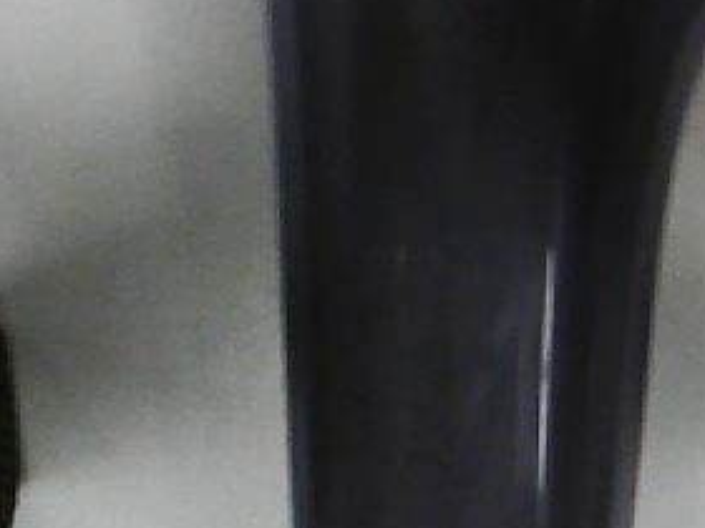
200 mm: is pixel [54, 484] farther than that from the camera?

no

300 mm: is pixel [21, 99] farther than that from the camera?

no

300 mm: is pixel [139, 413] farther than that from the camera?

no

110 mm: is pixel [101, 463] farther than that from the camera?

yes

